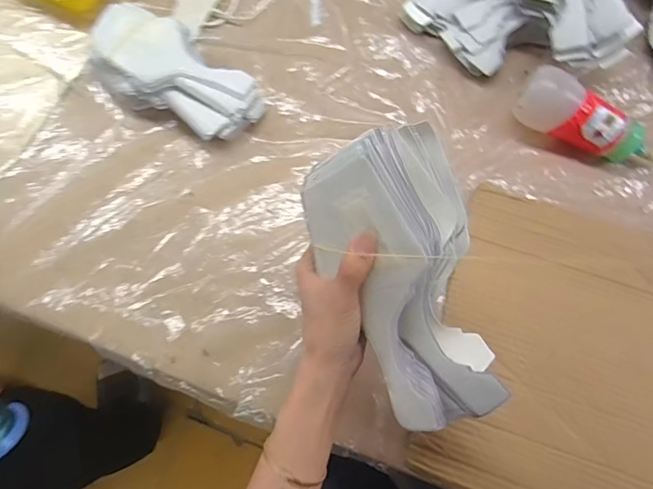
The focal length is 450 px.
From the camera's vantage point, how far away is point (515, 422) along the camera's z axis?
0.41 m

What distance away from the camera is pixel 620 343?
0.43 m

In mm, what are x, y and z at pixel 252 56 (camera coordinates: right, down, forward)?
(-90, -232, 540)

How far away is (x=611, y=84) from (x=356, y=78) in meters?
0.30

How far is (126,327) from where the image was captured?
45.1cm

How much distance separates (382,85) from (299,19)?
13.8cm

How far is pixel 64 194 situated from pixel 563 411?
543mm

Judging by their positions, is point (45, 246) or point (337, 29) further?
point (337, 29)

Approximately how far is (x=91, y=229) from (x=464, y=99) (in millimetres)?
433

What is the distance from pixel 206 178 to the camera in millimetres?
491

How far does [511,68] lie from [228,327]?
0.44 m

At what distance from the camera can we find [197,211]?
0.49 meters

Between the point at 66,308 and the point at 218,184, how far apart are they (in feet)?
0.61

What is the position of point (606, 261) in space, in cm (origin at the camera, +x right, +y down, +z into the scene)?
(29.0, 1.7, 45.2)

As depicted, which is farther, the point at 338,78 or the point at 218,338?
the point at 338,78

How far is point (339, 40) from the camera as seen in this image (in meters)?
0.53

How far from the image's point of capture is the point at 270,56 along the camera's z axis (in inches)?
21.16

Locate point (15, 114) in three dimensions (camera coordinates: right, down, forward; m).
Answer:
(-0.353, -0.149, 0.519)

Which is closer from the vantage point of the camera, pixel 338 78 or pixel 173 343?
pixel 173 343

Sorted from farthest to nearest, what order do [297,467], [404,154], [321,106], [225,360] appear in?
[321,106] > [225,360] > [297,467] > [404,154]

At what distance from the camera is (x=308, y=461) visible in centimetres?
33.6

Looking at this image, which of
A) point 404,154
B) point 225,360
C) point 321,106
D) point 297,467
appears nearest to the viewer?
point 404,154

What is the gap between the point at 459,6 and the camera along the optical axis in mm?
507
